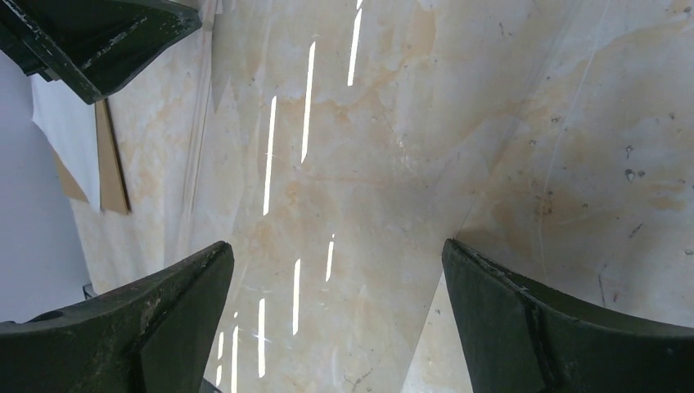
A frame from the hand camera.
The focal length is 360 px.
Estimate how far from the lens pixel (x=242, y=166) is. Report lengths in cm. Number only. 24.1
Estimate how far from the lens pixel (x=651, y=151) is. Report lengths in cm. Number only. 10.3
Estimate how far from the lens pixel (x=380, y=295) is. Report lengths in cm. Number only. 18.4
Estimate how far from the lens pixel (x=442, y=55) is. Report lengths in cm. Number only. 13.7
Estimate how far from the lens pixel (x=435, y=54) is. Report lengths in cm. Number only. 13.8
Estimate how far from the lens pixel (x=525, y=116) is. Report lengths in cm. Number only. 12.2
